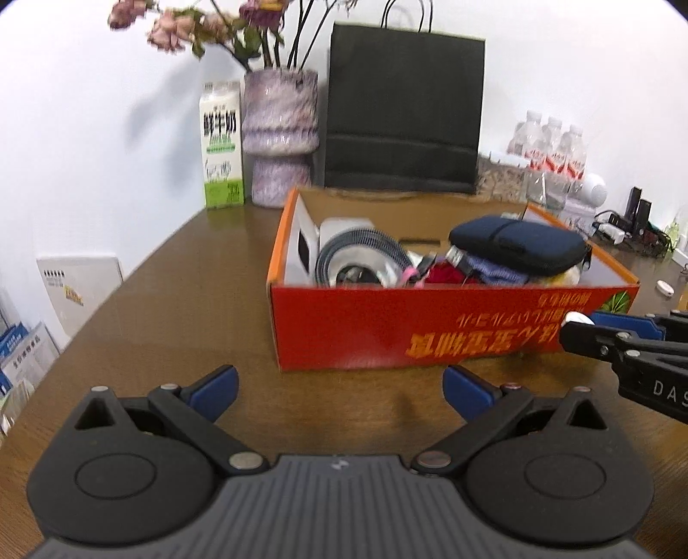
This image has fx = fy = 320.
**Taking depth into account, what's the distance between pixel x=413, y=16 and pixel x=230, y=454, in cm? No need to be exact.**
70cm

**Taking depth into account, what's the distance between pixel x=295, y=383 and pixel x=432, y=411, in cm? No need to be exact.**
9cm

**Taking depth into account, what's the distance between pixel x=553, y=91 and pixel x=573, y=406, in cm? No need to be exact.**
74cm

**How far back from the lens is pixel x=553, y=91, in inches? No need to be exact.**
19in

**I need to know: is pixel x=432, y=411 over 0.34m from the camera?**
No

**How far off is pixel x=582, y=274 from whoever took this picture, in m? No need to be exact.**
0.29m

